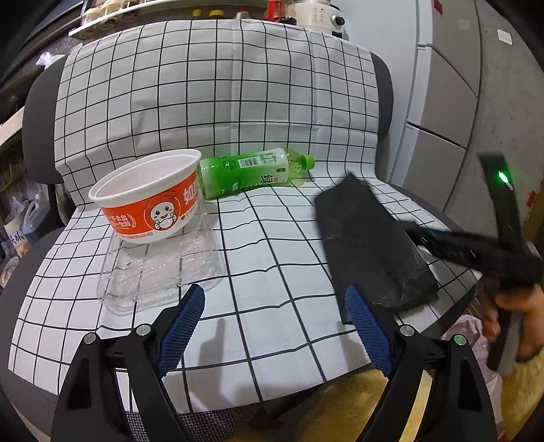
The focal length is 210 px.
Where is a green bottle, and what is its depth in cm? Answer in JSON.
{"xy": [225, 175], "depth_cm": 30.5}
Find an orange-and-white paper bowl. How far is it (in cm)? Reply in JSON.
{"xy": [148, 198], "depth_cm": 16.5}
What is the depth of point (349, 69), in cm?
33.7
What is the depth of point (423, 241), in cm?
18.2
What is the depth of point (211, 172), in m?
0.295
